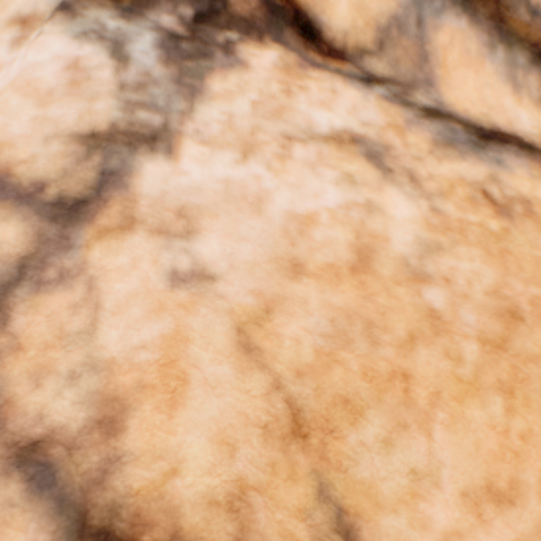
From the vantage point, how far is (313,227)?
10.9 ft

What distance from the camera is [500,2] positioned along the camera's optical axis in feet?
17.4

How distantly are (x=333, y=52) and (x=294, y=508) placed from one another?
327cm

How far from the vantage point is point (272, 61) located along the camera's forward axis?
4287mm

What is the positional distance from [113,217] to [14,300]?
63cm

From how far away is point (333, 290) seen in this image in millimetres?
3051

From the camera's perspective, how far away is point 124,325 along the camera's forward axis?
2538 millimetres

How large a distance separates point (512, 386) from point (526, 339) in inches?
12.2

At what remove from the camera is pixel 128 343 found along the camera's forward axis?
248 cm

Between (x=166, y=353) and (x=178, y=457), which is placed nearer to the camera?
(x=178, y=457)

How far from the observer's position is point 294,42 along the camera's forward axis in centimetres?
452

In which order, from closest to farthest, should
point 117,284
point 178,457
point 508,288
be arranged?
point 178,457 < point 117,284 < point 508,288

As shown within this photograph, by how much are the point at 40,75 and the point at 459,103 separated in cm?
277

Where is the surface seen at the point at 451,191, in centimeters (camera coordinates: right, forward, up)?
(103, 395, 41)

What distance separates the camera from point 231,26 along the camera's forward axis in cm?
440

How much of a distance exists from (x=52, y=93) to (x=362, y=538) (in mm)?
2691

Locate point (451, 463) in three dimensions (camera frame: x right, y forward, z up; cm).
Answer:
(78, 272, -85)

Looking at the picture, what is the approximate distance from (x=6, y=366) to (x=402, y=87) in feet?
10.9

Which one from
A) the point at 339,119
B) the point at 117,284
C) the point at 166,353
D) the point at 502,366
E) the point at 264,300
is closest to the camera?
the point at 166,353

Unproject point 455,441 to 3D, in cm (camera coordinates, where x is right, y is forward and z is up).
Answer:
(81, 279, -77)

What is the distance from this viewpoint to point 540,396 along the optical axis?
10.3ft

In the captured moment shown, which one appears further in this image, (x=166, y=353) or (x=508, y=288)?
(x=508, y=288)

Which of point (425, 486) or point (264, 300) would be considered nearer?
point (425, 486)
